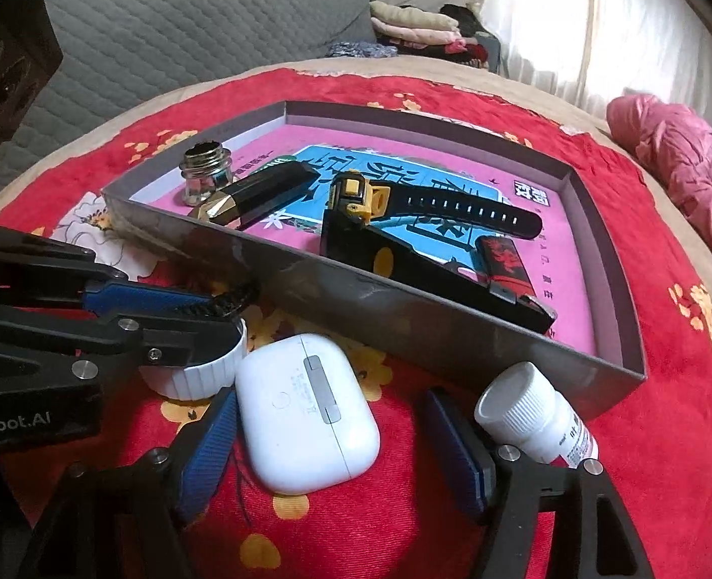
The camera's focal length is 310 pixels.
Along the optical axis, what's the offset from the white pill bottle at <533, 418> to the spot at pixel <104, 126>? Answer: 0.353 metres
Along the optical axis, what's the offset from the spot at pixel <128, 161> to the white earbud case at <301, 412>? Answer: -0.171 metres
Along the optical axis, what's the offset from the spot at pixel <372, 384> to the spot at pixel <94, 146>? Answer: 0.193 metres
